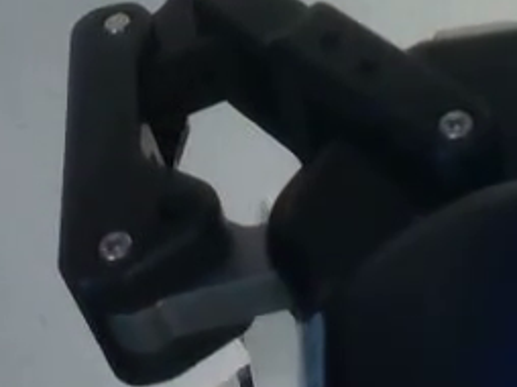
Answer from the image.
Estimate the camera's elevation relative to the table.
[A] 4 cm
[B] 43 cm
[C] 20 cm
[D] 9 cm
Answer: B
